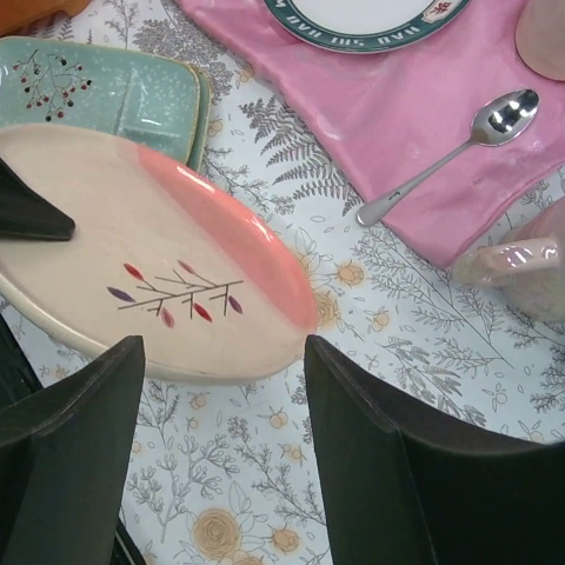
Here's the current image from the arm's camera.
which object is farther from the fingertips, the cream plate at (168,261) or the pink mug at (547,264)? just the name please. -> pink mug
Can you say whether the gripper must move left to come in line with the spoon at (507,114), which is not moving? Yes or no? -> no
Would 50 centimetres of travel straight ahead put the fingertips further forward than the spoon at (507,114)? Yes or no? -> yes
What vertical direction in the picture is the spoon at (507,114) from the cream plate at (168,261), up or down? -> up
